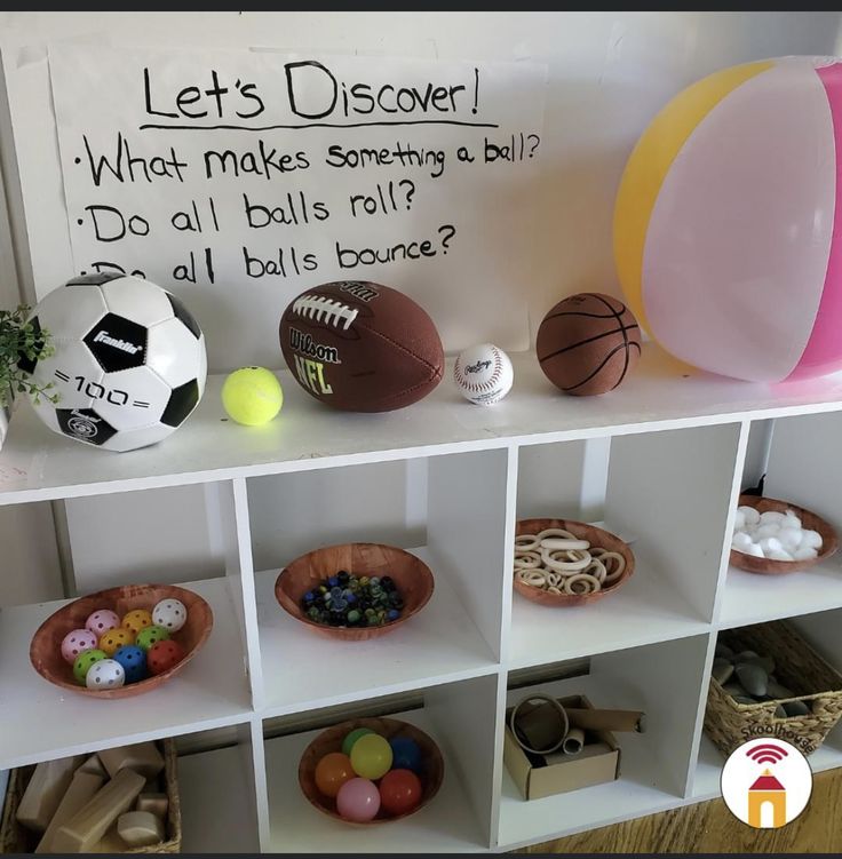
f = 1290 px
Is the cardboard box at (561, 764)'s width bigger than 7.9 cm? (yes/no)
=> Yes
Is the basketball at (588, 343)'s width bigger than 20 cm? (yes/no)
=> No
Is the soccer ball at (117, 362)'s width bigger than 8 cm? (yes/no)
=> Yes
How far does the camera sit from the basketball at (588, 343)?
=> 152.2 cm
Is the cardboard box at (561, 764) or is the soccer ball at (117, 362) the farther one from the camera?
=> The cardboard box
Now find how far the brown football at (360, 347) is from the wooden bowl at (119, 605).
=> 51.4 cm
